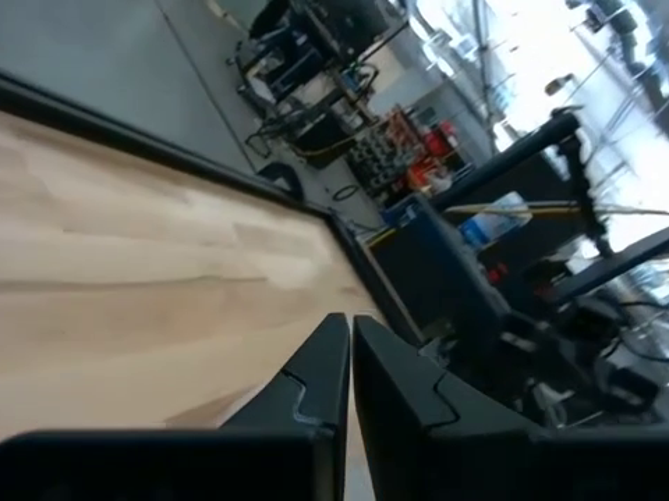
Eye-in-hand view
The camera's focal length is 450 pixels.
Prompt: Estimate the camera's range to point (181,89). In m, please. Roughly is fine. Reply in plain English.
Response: The camera is separated from point (181,89) by 2.4 metres.

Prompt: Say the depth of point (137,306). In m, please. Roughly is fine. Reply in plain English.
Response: Measured from the camera, point (137,306) is 0.3 metres away.

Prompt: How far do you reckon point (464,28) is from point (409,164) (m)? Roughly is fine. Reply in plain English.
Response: The segment joining point (464,28) and point (409,164) has a length of 1.4 metres.

